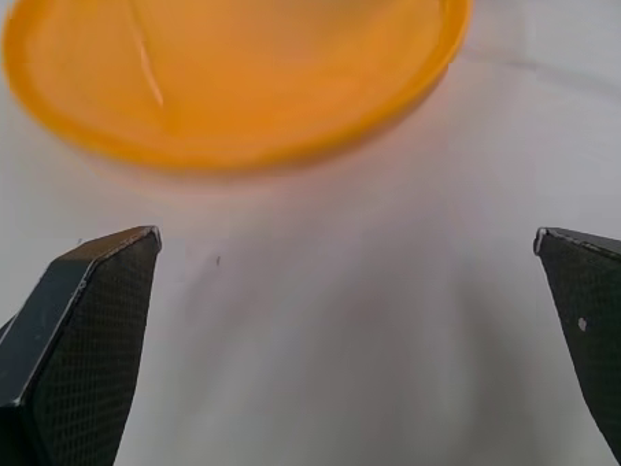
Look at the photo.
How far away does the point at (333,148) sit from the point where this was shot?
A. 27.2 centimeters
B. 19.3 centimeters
B
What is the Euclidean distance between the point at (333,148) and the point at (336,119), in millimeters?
10 millimeters
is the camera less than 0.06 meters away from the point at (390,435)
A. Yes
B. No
B
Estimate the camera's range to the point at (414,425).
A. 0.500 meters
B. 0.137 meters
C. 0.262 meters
B
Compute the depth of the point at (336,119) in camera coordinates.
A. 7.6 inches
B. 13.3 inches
A
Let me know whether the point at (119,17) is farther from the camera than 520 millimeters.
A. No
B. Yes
A
